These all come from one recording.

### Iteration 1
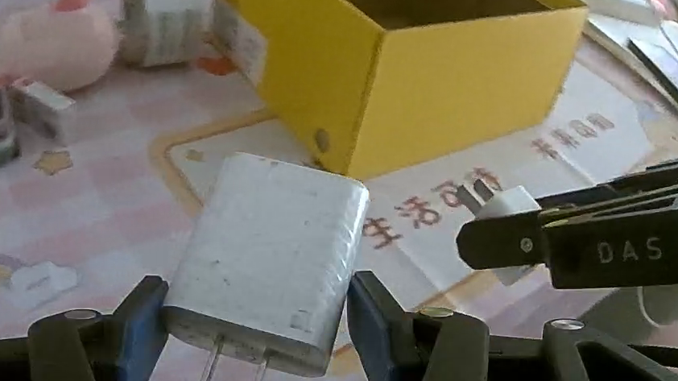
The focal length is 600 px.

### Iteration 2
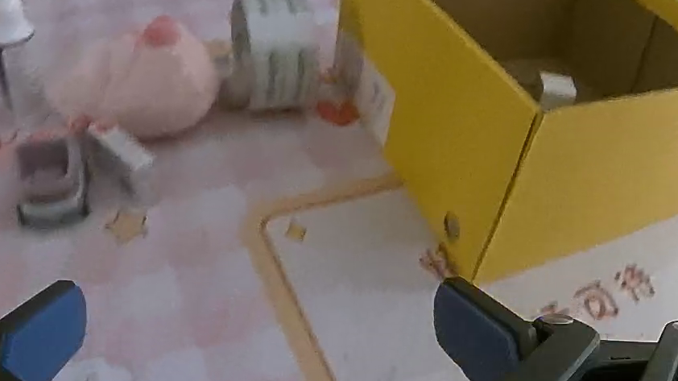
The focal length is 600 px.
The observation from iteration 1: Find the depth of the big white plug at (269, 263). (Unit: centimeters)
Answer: ~13.9 cm
